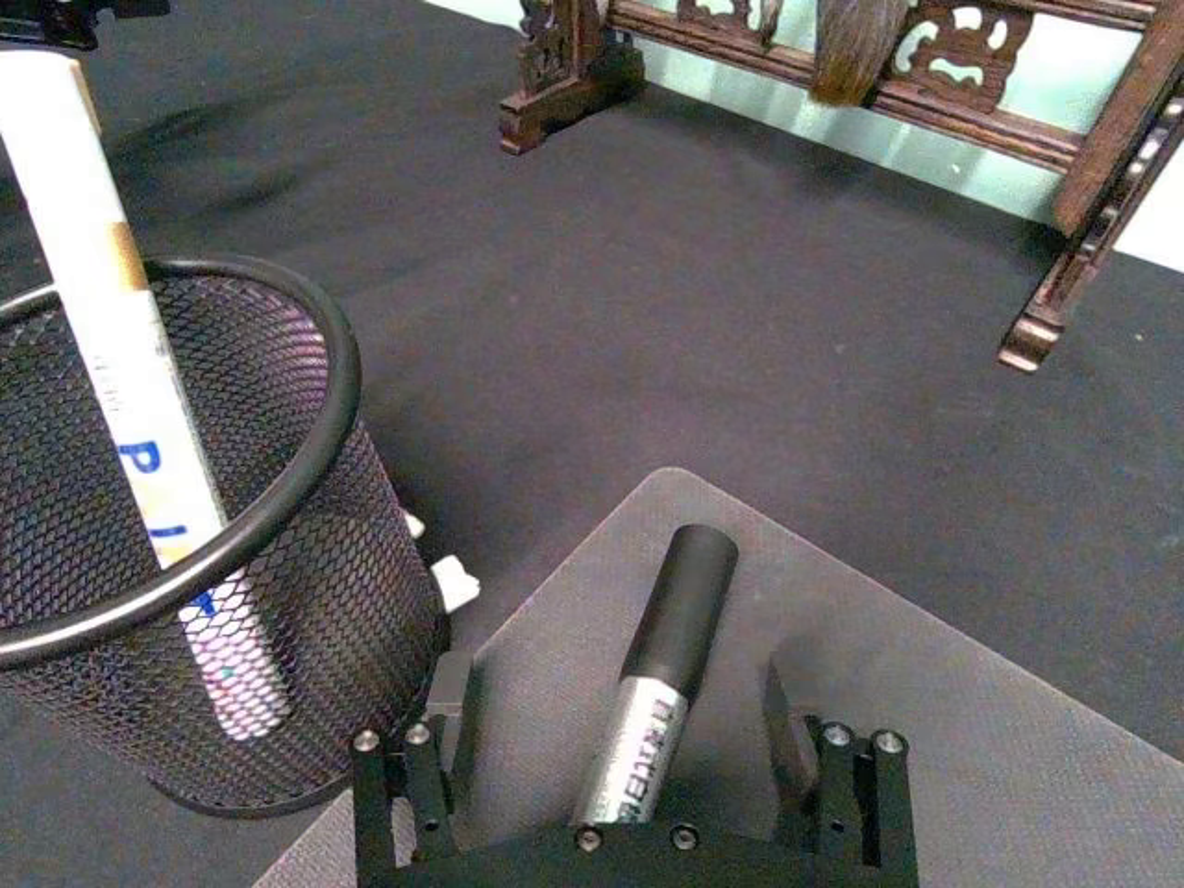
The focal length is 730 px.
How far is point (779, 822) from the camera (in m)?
0.165
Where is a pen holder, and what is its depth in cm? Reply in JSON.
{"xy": [330, 611], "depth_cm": 13.5}
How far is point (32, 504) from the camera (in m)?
0.151
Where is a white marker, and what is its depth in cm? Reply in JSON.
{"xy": [47, 111], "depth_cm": 12.7}
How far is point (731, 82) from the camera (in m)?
0.386
